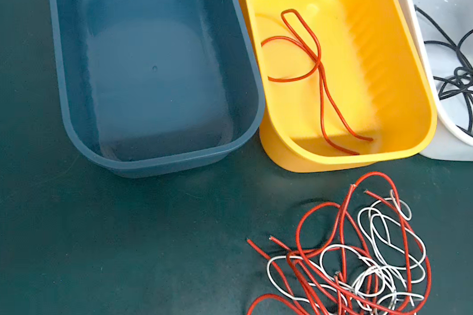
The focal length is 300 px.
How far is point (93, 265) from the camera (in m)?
0.26
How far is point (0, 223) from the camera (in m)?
0.26
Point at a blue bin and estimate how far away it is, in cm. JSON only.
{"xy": [162, 94], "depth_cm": 31.1}
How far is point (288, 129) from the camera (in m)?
0.32
